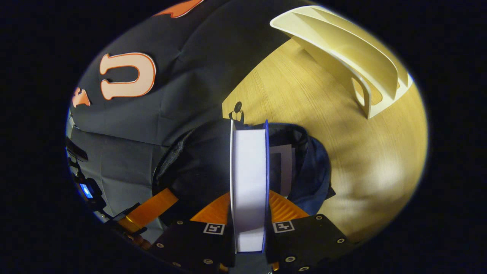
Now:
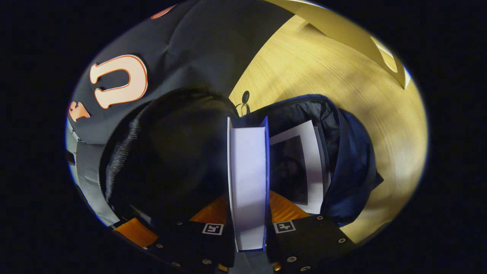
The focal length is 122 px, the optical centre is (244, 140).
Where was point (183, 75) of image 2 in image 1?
[187, 80]
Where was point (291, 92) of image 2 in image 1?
[275, 111]
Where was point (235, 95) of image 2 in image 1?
[229, 102]
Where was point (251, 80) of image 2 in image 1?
[245, 93]
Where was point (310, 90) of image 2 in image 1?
[289, 113]
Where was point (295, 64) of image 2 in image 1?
[283, 87]
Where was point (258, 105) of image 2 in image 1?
[249, 117]
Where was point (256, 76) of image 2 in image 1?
[250, 90]
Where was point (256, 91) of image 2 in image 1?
[247, 104]
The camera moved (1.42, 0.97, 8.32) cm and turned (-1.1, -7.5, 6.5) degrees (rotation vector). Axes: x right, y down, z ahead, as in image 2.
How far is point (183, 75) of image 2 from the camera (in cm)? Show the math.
In image 1: (187, 80)
Lens distortion: too large to triangulate
Estimated depth: about 36.7 cm
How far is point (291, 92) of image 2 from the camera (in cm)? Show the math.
In image 1: (275, 111)
Lens distortion: too large to triangulate
Estimated depth: about 26.4 cm
